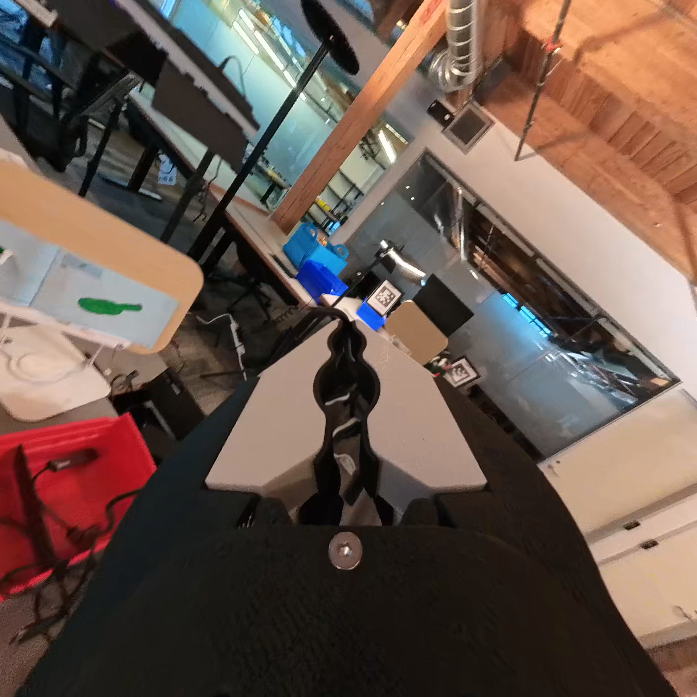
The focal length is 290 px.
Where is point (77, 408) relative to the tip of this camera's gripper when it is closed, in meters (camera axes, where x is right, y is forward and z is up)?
(-0.569, 0.461, -0.141)

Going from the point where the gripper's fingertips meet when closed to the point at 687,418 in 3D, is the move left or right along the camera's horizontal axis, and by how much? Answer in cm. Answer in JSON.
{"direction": "right", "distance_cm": 343.5}

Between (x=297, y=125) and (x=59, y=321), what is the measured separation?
4.760m

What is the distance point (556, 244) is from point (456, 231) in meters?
1.076

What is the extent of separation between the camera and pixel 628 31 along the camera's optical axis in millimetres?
1847

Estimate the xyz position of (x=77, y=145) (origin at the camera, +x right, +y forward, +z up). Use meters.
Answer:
(-1.871, 2.022, 1.407)

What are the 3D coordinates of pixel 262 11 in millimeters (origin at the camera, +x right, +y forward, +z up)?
(-1223, 4147, 4775)

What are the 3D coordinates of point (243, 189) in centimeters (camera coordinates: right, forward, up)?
(-95.3, 265.3, 144.1)

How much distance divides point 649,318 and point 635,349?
332 millimetres

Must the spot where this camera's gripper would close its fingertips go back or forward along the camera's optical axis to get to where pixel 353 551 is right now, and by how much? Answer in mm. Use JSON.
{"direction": "back", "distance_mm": 102}

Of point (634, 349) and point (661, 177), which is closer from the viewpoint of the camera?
point (661, 177)

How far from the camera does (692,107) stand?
1.782 m

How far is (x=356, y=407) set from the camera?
8.800 feet

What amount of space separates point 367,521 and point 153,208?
343.5 cm

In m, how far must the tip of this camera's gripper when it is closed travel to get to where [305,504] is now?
0.646

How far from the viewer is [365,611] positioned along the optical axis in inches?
1.70

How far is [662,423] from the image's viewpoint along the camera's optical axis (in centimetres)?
304.1

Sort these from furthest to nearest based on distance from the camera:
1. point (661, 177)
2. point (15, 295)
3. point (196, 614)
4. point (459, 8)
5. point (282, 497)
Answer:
point (661, 177), point (459, 8), point (15, 295), point (282, 497), point (196, 614)

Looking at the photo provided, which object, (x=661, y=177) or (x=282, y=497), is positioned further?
(x=661, y=177)

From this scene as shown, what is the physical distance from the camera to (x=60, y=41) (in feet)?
9.422

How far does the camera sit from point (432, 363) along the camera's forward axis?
92.29 inches

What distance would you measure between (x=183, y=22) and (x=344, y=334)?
7.079 meters

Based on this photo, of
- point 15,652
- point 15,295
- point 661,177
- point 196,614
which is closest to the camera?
point 196,614

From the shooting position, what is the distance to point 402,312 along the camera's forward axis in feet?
5.451

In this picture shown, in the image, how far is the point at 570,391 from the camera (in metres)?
3.331

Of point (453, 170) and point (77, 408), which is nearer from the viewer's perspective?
point (77, 408)

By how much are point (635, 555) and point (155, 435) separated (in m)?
4.892
